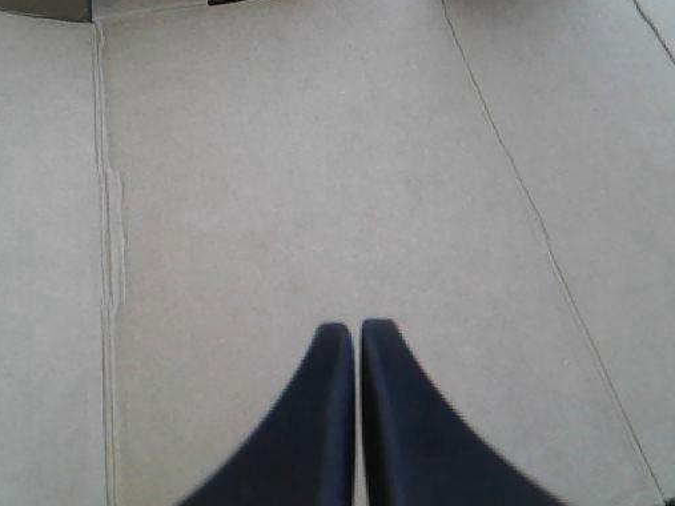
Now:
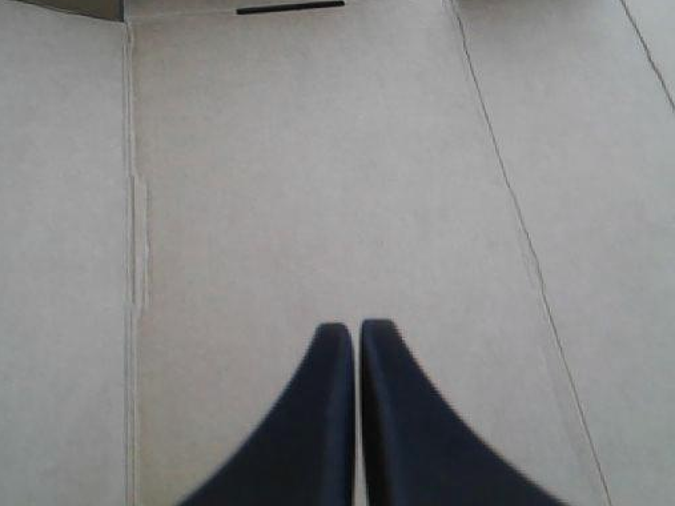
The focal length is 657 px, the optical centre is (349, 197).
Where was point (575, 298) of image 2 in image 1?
[586, 253]
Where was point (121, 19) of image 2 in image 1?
[90, 19]
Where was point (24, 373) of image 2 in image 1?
out of view
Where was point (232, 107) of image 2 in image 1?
[207, 93]
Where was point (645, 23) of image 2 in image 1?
out of view
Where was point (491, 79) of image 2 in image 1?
[475, 43]
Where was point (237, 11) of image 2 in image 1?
[209, 2]
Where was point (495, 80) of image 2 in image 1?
[480, 44]
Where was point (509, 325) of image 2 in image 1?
[516, 286]
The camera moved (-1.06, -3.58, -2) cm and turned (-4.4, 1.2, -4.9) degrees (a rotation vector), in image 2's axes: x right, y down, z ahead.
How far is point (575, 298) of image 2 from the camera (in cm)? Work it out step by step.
In image 1: (586, 253)
Lens distortion: small
Without the rotation = (586, 253) rotated by (4.4, -1.2, 4.9) degrees = (566, 221)
Parallax in y = 221 − 298 = -77 px
Pixels from centre = 221 − 197 = 24 px
Depth = (focal length × move down − pixels from centre × move ahead) ÷ parallax = (657 × (-3.58) − 24 × (-2)) ÷ (-77) = (-2352.06 − (-48)) ÷ (-77) = -2304.06 ÷ (-77) = 29.9 cm
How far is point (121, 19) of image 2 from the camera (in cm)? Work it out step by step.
In image 1: (90, 19)
Lens distortion: small
Without the rotation = (90, 19) rotated by (4.4, -1.2, 4.9) degrees = (86, -61)
Parallax in y = -61 − 19 = -80 px
Pixels from centre = -61 − 197 = -258 px
Depth = (focal length × move down − pixels from centre × move ahead) ÷ parallax = (657 × (-3.58) − (-258) × (-2)) ÷ (-80) = (-2352.06 − 516) ÷ (-80) = -2868.06 ÷ (-80) = 35.9 cm
